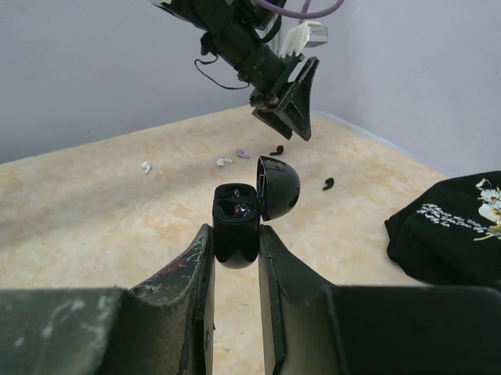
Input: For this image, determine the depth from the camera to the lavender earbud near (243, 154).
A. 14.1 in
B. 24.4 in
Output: B
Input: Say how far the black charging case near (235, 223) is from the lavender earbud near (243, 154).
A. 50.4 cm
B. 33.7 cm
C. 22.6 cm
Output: A
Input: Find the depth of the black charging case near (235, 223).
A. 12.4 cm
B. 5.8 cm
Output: A
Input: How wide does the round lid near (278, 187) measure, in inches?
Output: 0.8 in.
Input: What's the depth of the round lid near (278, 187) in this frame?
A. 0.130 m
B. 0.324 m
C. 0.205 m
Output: A
